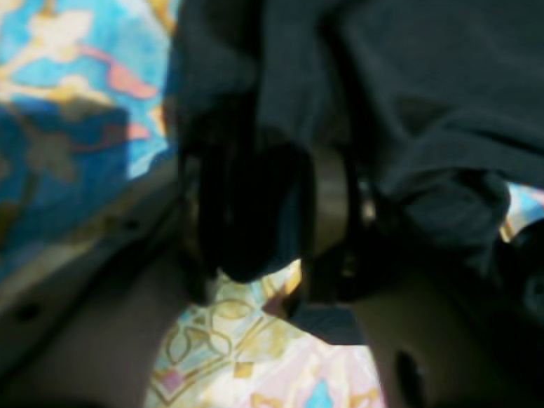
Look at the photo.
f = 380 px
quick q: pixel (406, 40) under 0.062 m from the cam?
Nope.
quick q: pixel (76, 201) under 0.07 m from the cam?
Nope.
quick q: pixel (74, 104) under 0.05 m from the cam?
Nope.
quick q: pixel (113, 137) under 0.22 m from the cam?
Yep.
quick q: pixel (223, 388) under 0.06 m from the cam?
Nope.
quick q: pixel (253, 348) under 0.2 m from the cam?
Yep.
